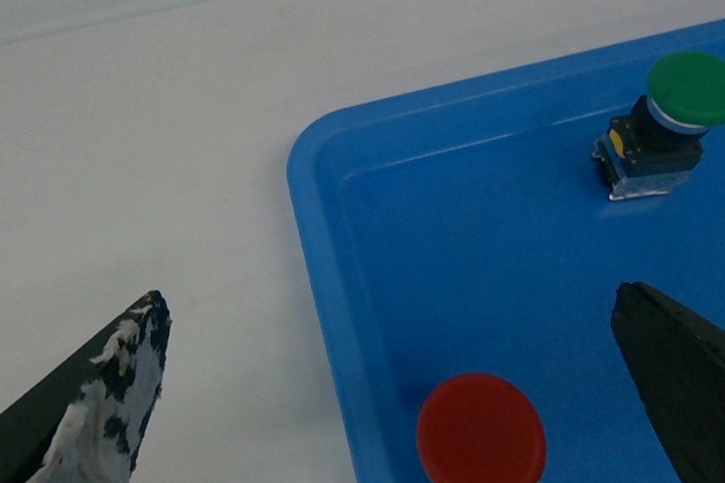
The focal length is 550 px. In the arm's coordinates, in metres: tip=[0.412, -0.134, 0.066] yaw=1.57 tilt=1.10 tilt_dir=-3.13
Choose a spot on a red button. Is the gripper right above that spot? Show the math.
Red button: pixel (480, 437)
Spot straight below the gripper: (394, 431)
Error right in the image ≈ 0.025 m
Error up in the image ≈ -0.010 m
Image right, in the arm's axes = (cos(yaw), sin(yaw)) = (cos(1.57), sin(1.57)) = (0.001, 1.000)
Image up, in the arm's axes = (-sin(yaw), cos(yaw)) = (-1.000, 0.001)
Move = error right × image right + error up × image up = 0.025 × (0.001, 1.000) + (-0.010) × (-1.000, 0.001) = (0.010, 0.025) m
New position = tip + move = (0.412, -0.134) + (0.010, 0.025) = (0.422, -0.109) m
Length of the move = √(0.010² + 0.025²) = 0.027 m
Lined up (within 0.02 m)? 0.027 ≥ 0.02, so no
